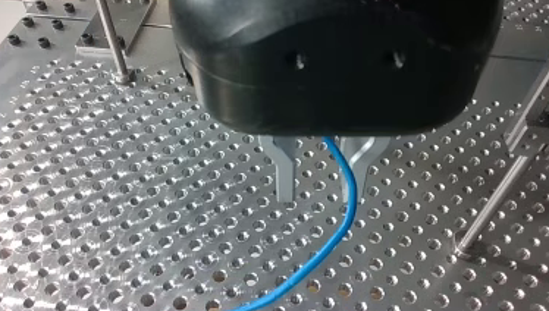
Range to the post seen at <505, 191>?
0.244 meters.
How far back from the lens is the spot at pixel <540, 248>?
0.301 meters.
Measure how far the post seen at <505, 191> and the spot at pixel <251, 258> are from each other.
0.158 meters.
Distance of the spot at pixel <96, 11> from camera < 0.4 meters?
No.
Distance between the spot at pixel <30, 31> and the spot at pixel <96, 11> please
0.066 meters.
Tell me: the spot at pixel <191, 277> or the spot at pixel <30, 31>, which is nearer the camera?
The spot at pixel <191, 277>.
